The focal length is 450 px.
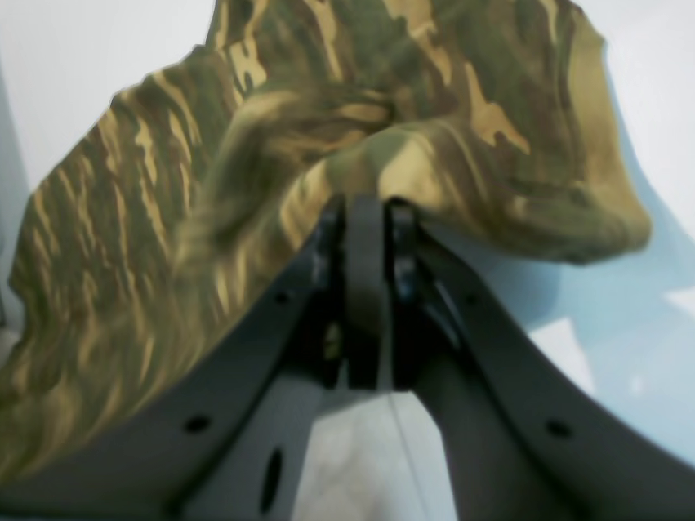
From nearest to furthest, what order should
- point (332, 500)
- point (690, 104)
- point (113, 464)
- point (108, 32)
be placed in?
point (113, 464), point (690, 104), point (332, 500), point (108, 32)

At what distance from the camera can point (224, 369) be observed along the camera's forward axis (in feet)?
0.223

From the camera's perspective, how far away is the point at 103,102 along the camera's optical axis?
49.1 cm

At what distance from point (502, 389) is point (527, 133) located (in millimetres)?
174

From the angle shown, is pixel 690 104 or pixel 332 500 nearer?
pixel 690 104

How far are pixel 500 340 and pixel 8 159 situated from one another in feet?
2.582

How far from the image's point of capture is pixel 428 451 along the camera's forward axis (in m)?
0.276

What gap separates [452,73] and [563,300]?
129 mm

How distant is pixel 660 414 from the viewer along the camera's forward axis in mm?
200

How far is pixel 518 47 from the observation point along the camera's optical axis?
20.8 cm

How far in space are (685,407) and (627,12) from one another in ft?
0.612

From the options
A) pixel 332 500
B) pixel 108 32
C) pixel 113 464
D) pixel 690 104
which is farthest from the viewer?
pixel 108 32

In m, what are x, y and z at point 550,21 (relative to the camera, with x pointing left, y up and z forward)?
(-0.095, 0.112, 0.205)

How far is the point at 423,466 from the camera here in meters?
0.280

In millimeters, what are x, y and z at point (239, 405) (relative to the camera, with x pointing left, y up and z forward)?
(14, -20, 61)

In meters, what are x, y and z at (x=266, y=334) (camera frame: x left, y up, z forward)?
(0.013, -0.012, 0.075)

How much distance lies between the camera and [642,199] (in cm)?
20.1

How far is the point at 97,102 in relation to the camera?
0.498 meters

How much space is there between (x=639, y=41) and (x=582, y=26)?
27 mm

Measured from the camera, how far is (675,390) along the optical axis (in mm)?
196

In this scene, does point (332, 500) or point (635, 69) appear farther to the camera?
point (332, 500)
